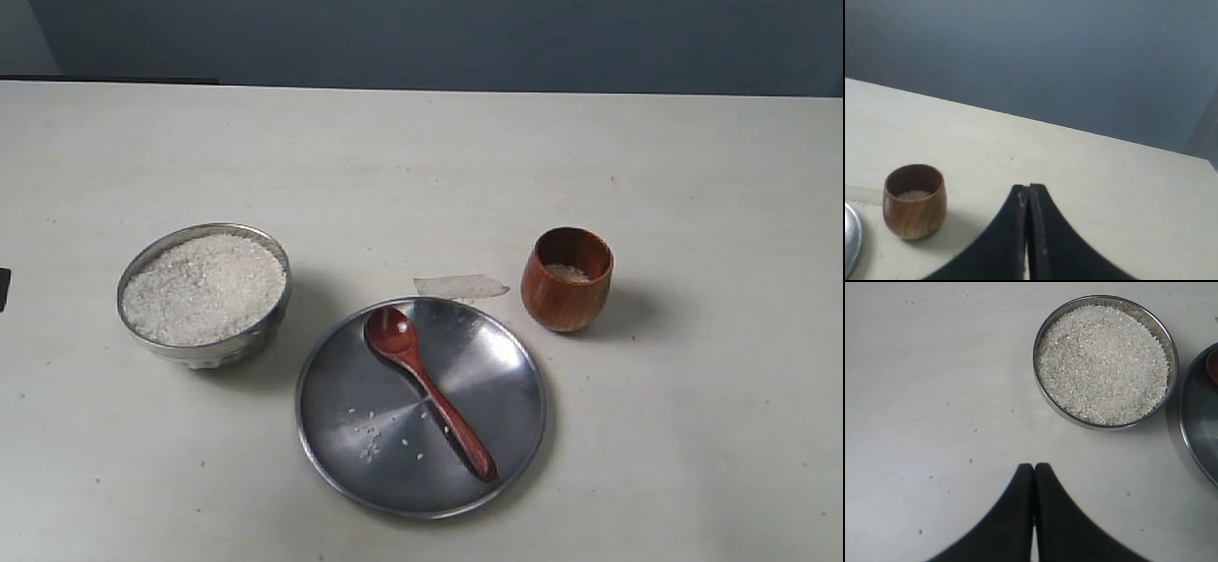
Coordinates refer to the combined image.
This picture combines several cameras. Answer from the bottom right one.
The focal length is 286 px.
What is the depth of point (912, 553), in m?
0.281
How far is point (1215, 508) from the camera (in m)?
0.298
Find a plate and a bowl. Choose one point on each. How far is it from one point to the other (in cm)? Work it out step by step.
Plate: pixel (1200, 428), depth ≈ 31.5 cm
Bowl: pixel (1046, 334), depth ≈ 29.3 cm
Difference across the image ≈ 19.5 cm
Depth difference = 31.5 - 29.3 = 2.2 cm
Total distance = sqrt(difference across the image^2 + depth difference^2) = sqrt(19.5^2 + 2.2^2) = 19.6 cm
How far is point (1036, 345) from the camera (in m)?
0.281
